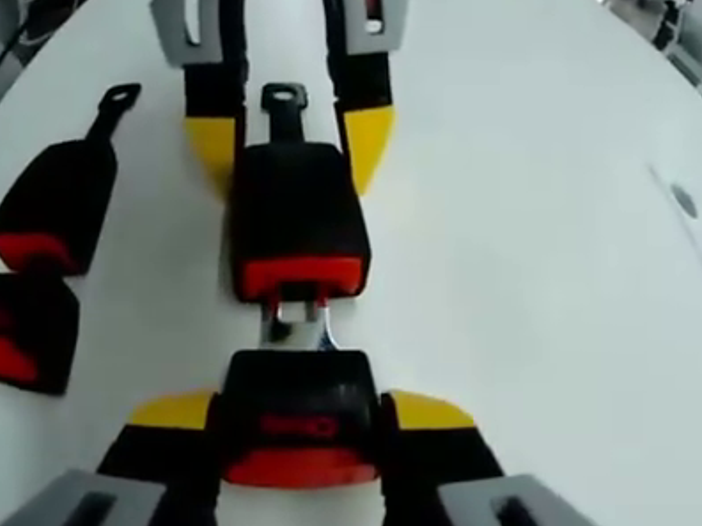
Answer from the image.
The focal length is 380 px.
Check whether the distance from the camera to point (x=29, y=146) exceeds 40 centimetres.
No
